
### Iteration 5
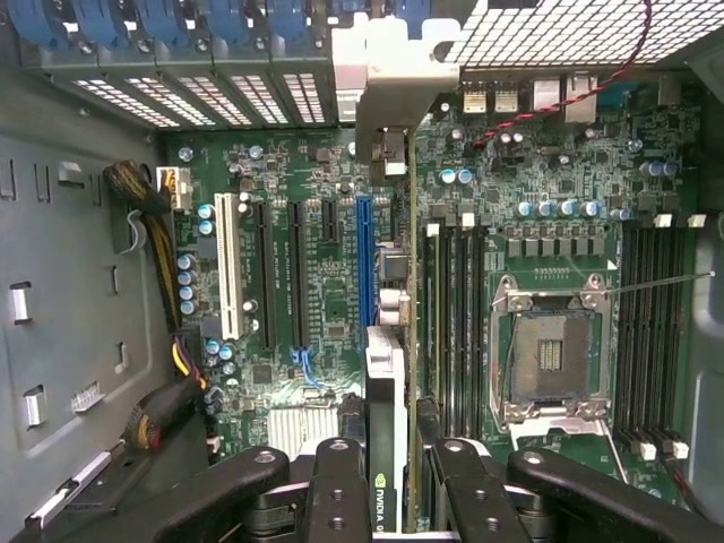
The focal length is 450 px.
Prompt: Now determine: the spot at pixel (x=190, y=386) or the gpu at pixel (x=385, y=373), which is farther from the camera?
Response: spot at pixel (x=190, y=386)

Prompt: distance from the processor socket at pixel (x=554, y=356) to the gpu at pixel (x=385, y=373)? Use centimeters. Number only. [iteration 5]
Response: 19.1


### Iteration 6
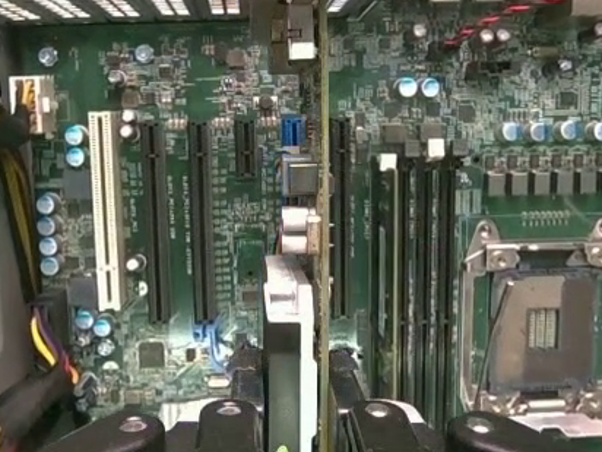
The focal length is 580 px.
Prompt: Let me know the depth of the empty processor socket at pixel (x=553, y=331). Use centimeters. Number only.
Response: 28.2

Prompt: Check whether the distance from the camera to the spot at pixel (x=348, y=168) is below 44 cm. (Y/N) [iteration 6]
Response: Y

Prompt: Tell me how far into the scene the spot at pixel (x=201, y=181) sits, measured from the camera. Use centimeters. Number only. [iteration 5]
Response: 26.7


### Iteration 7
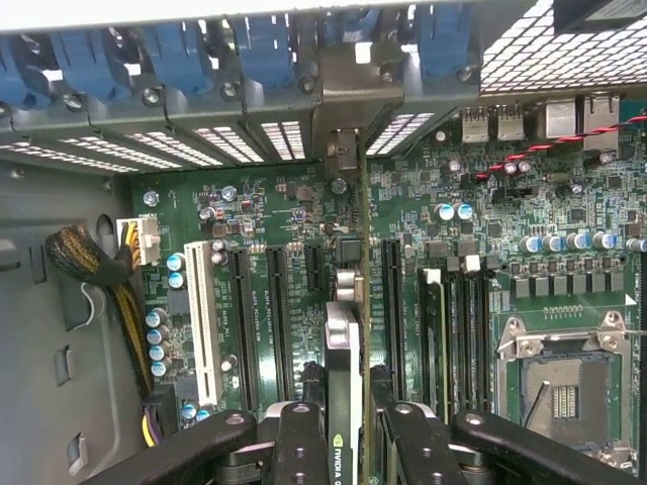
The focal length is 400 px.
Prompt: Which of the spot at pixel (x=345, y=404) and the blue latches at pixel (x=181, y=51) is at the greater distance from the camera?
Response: spot at pixel (x=345, y=404)

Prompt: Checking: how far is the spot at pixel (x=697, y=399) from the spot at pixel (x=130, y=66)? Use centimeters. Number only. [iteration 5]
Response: 35.7

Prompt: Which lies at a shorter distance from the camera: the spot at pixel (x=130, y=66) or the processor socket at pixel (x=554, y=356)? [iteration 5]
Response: spot at pixel (x=130, y=66)


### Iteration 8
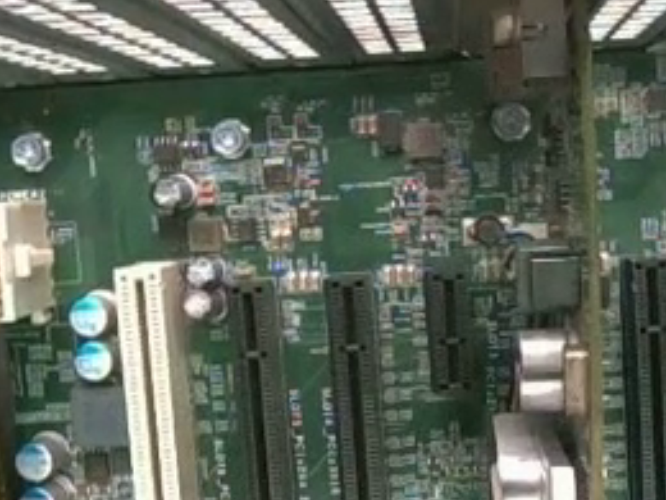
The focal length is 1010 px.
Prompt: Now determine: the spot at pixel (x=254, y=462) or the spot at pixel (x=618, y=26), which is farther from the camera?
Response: spot at pixel (x=254, y=462)

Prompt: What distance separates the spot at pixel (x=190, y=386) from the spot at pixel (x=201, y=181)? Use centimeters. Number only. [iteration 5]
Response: 12.1

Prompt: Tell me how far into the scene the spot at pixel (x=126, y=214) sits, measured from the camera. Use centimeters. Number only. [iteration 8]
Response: 22.1

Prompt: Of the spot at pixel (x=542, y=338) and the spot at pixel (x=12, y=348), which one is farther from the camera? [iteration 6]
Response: spot at pixel (x=542, y=338)

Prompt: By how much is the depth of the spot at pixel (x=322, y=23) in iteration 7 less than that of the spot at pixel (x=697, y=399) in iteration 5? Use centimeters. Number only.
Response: 18.6

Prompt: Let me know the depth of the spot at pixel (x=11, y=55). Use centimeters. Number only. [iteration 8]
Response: 17.7

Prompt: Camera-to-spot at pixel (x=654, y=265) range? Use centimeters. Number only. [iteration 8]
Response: 20.3

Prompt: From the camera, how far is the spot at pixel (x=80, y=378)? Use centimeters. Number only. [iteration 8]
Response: 22.2

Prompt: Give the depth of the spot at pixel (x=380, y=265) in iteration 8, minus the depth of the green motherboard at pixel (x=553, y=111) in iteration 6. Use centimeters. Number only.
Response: -5.0

